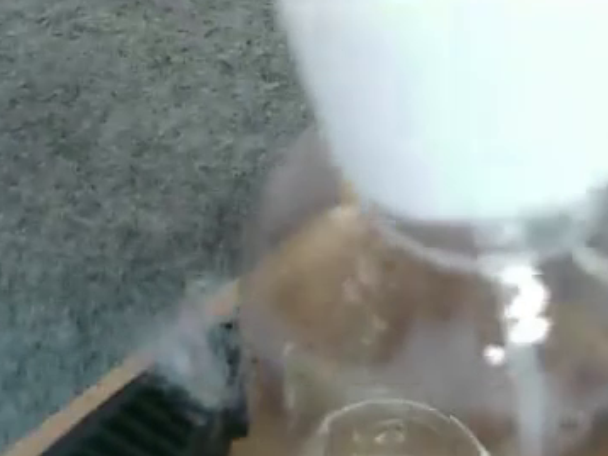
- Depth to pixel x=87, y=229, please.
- around 16.7 centimeters
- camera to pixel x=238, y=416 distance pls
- around 10.9 centimeters
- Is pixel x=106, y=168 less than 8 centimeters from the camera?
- no
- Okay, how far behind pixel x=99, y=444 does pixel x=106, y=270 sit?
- around 6.7 centimeters
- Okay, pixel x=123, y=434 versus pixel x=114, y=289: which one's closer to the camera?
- pixel x=123, y=434
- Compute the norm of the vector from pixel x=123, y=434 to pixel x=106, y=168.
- around 9.0 centimeters
